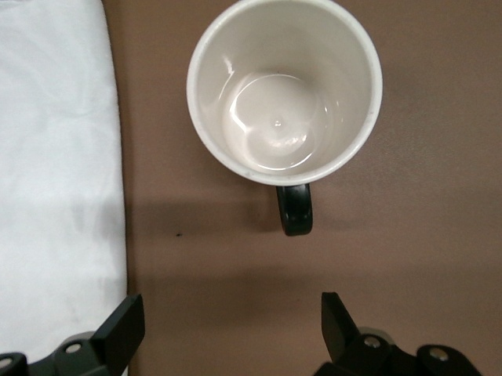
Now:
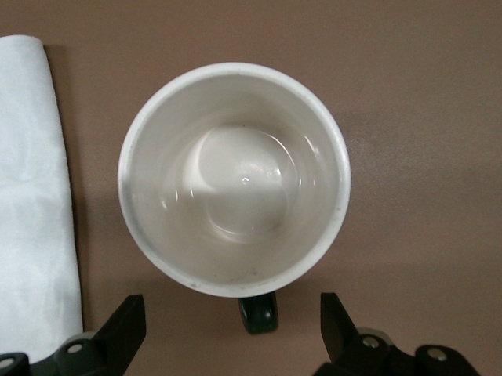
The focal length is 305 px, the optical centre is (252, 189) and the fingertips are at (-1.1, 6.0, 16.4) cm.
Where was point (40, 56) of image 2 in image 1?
[98, 5]
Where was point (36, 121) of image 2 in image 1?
[94, 61]
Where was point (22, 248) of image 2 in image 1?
[77, 174]
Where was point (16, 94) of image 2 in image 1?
[78, 36]
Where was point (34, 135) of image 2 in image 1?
[91, 74]
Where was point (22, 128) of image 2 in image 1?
[81, 68]
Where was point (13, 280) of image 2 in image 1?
[69, 201]
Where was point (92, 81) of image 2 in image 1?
[143, 30]
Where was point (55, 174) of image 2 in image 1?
[108, 110]
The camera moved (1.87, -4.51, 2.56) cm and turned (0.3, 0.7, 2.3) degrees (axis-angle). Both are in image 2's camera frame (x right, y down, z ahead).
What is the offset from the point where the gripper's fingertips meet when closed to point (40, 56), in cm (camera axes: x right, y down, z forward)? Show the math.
Same point in image 1: (98, 5)
Lens distortion: small
With the camera's turn undone = (98, 5) rotated by (-0.3, -0.7, -2.3) degrees = (87, 12)
Parallax in x = 87 - 40 = 47 px
Pixels from centre = 87 - 252 = -165 px
Depth = (focal length × move right - pixels from centre × move ahead) / parallax = (305 × 1.87 - (-165) × 2.56) / 47 = (570.35 - (-422.4)) / 47 = 992.75 / 47 = 21.1 cm
Right of the camera ≈ -14.9 cm
Down from the camera ≈ -9.4 cm
From the fingertips = (right, down, depth) - fingertips = (-14.9, -9.4, 21.1) - (-1.1, 6.0, 16.4) = (-13.8, -15.4, 4.7) cm
If I closed now, would that point be between the fingertips? no
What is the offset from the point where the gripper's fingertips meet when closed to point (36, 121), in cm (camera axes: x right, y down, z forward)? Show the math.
Same point in image 1: (94, 61)
Lens distortion: small
With the camera's turn undone = (94, 61) rotated by (-0.3, -0.7, -2.3) degrees = (85, 69)
Parallax in y = 69 - 121 = -52 px
Pixels from centre = 69 - 189 = -120 px
Depth = (focal length × move down - pixels from centre × move ahead) / parallax = (305 × (-4.51) - (-120) × 2.56) / (-52) = (-1375.55 - (-307.2)) / (-52) = -1068.35 / (-52) = 20.5 cm
Right of the camera ≈ -14.7 cm
Down from the camera ≈ -4.7 cm
From the fingertips = (right, down, depth) - fingertips = (-14.7, -4.7, 20.5) - (-1.1, 6.0, 16.4) = (-13.6, -10.7, 4.1) cm
If I closed now, would that point be between the fingertips? no
